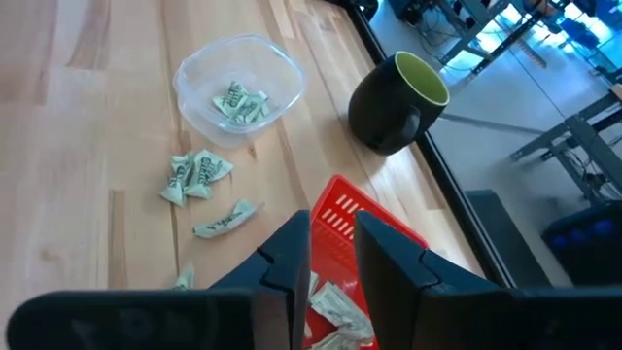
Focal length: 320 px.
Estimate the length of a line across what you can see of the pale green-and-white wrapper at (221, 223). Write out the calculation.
True size ≈ 5.5 cm
Opposite edges: (200, 236), (253, 204)
Apparent size = √((253 - 200)² + (236 - 204)²) = 62 px
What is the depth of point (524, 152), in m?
2.749
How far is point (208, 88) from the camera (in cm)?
34.2
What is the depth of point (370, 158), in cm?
41.7
